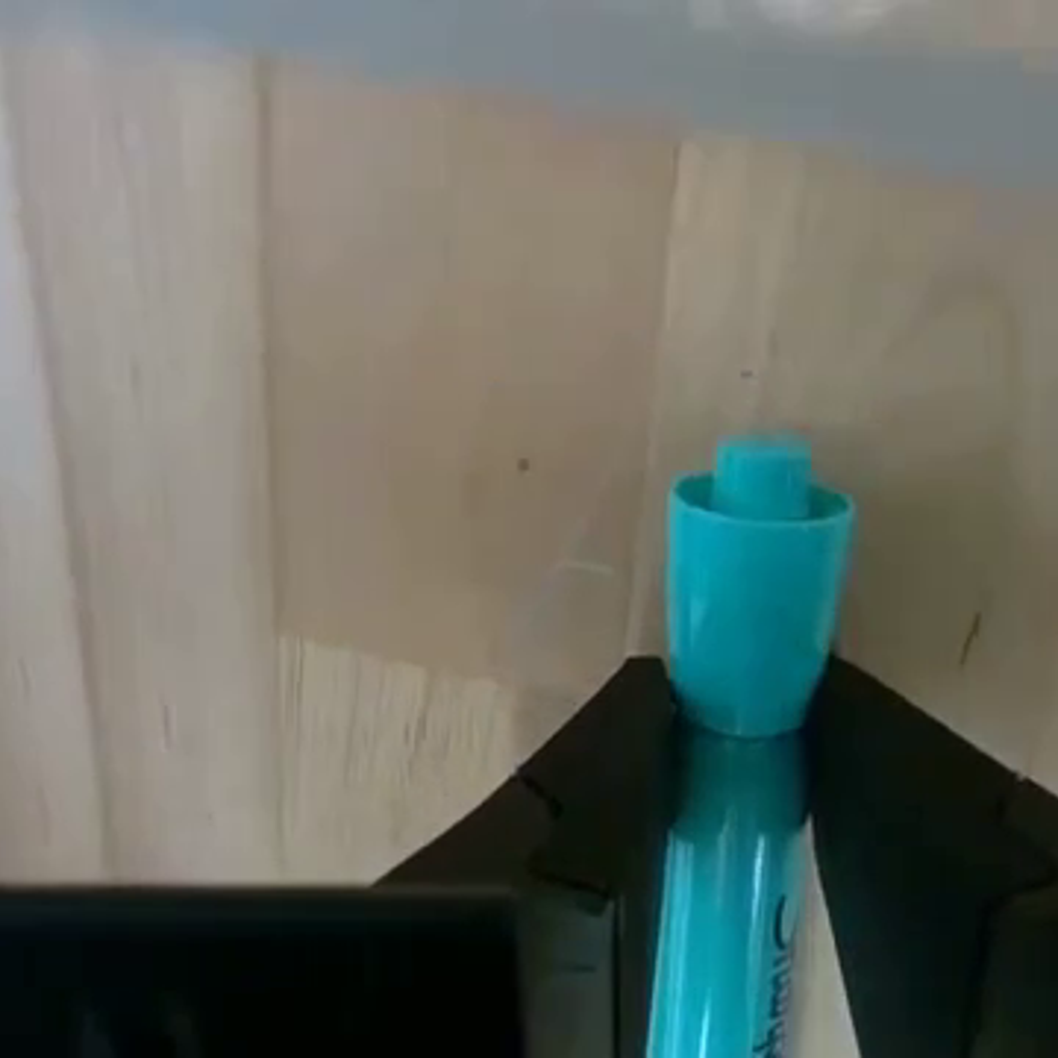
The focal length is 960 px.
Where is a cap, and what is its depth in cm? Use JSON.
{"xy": [756, 589], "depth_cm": 8.2}
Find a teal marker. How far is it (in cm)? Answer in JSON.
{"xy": [742, 768], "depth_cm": 8.7}
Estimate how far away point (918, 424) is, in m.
0.09
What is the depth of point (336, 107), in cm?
9.6
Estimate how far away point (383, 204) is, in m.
0.10
